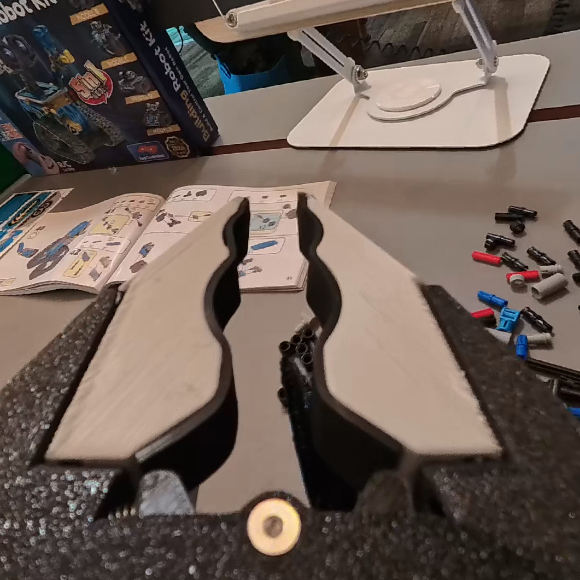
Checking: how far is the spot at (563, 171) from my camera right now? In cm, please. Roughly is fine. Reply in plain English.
Estimated at 30 centimetres.
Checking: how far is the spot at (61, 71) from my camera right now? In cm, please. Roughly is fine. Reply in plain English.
Estimated at 45 centimetres.
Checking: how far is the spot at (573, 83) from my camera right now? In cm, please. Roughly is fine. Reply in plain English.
Estimated at 37 centimetres.
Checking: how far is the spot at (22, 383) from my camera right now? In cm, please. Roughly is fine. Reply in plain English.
Estimated at 7 centimetres.
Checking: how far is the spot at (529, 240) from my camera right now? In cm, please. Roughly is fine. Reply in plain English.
Estimated at 27 centimetres.
